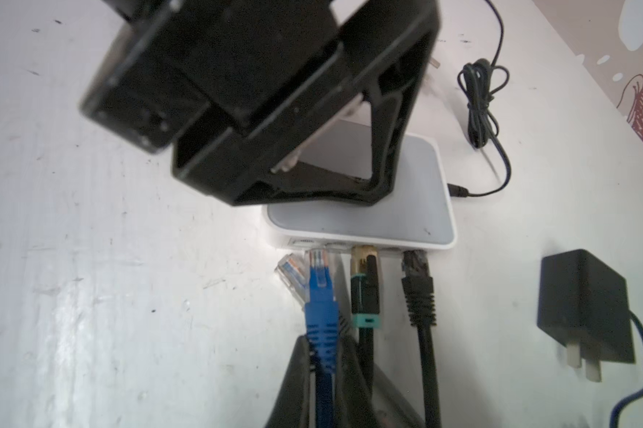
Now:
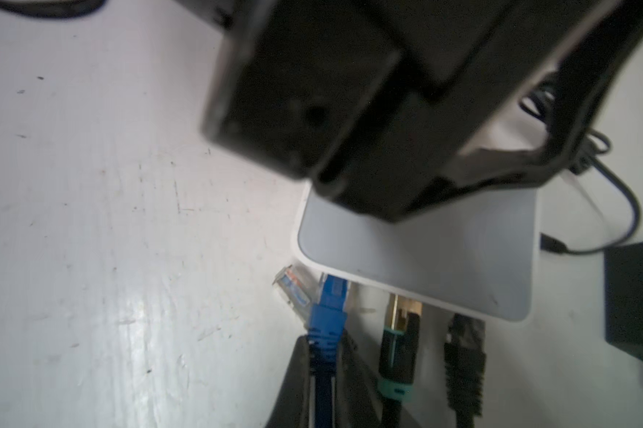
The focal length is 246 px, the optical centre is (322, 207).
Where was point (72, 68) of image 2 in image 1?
[92, 20]
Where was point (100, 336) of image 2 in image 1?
[106, 274]
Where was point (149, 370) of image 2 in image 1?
[154, 310]
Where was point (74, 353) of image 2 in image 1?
[77, 287]
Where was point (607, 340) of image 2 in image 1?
[537, 325]
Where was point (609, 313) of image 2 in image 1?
[541, 304]
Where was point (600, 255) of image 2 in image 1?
[537, 260]
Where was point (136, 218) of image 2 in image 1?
[149, 171]
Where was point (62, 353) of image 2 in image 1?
[64, 285]
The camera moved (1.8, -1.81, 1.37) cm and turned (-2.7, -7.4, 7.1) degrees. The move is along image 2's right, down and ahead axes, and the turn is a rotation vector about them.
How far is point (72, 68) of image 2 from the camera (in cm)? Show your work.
Same point in image 1: (92, 20)
Lens distortion: small, but non-square pixels can throw off triangulation
Depth: about 14.3 cm
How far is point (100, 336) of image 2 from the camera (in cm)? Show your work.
Same point in image 1: (106, 274)
Lens distortion: small, but non-square pixels can throw off triangulation
Depth: about 9.9 cm
